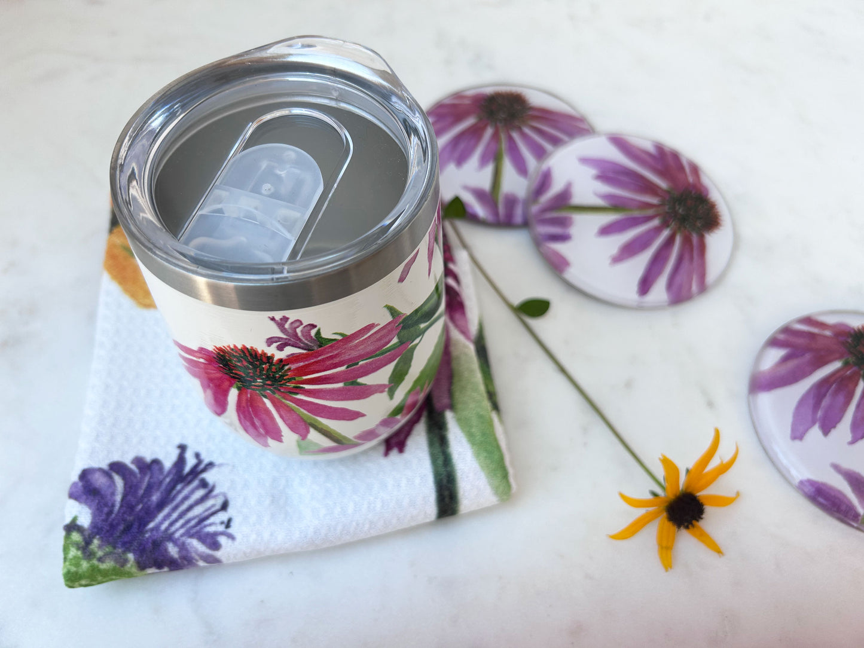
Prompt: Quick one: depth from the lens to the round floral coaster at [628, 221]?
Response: 421mm

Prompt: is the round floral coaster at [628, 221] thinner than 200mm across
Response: yep

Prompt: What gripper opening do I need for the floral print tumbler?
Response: 89mm

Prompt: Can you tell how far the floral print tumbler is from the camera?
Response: 285mm

